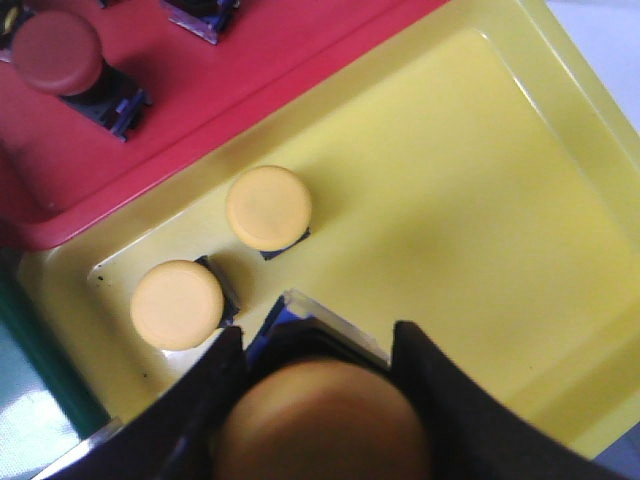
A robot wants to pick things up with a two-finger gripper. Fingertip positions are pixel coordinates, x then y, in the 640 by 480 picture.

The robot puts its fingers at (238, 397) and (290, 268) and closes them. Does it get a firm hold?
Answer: No

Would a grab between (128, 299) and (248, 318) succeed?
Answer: Yes

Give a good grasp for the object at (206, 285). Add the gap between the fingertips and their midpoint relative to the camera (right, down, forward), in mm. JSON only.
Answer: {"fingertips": [[179, 240], [200, 366]], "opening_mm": 61, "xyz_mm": [-62, 36, 240]}

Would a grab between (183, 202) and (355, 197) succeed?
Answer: Yes

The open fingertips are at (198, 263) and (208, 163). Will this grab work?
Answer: No

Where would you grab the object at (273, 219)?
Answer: [[209, 226], [330, 206]]

